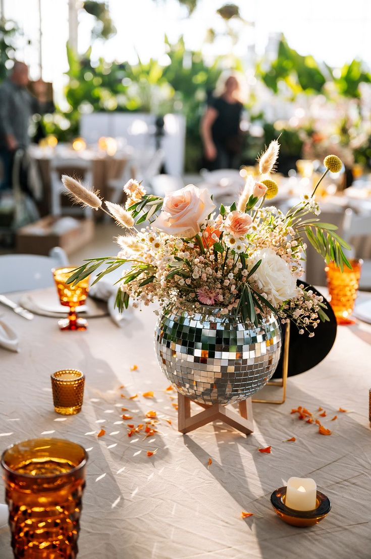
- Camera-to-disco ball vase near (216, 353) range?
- 1.46 meters
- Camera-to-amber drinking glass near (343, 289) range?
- 2.07 meters
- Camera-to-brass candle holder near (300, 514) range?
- 1.32 meters
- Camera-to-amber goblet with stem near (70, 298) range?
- 2.00 meters
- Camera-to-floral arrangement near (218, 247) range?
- 1.44 meters
